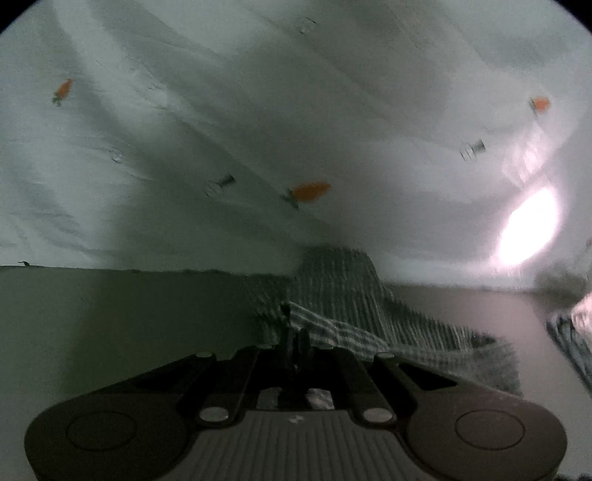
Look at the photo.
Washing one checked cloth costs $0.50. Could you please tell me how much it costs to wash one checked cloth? $0.50
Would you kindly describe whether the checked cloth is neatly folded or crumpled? The checked cloth is crumpled.
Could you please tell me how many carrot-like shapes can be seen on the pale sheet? Three carrot-like shapes
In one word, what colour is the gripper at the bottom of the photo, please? Black
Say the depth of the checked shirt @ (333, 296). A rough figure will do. I'd estimate 41 cm.
